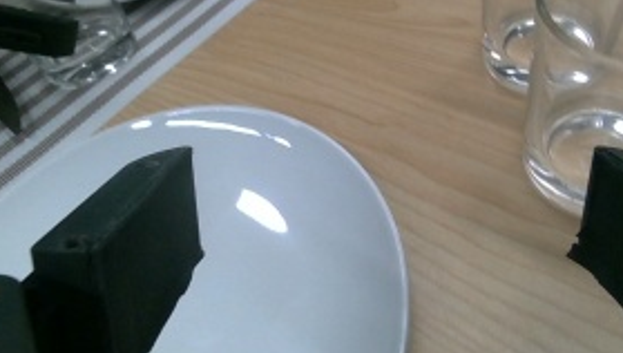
How far from the camera would you say the point at (108, 39) is, in centimetres?
31.4
The point at (485, 32) — depth, in centimetres?
23.3
Depth to the point at (61, 293), please. (in centimetres)
6.7
How far is the point at (485, 32) to the point at (92, 70), in centimetres?
24.3
Give me the range from the camera to the point at (463, 287). (in centimetres)
18.9
I want to know how far the point at (503, 177) is from the camera. (in centimetres)
21.4
